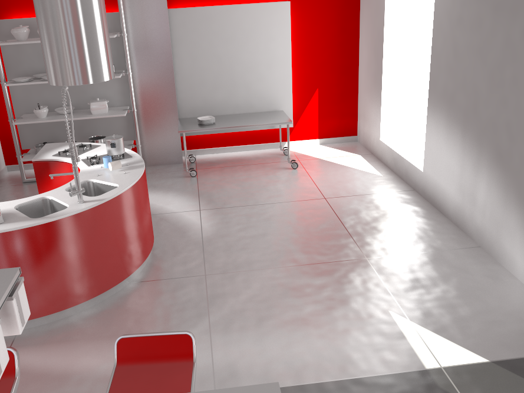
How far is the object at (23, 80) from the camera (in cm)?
687.0
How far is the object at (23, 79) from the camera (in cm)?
686.6
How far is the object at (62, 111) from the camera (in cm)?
725.0
